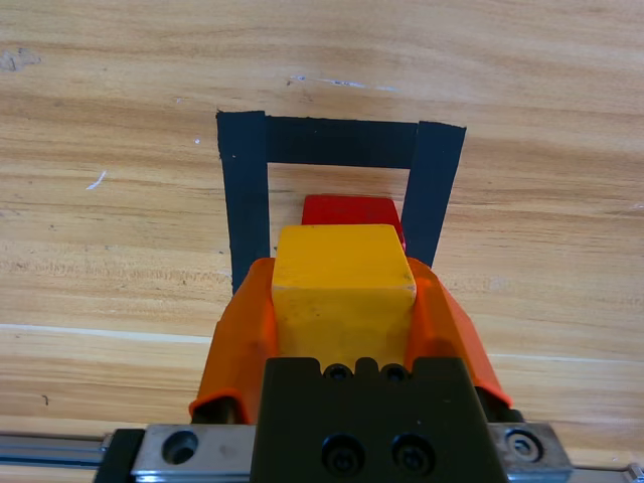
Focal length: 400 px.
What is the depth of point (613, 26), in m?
0.140
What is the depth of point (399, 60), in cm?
14.8
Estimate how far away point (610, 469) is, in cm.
29.5
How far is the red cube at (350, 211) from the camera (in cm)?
17.4
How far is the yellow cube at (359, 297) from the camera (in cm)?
11.7
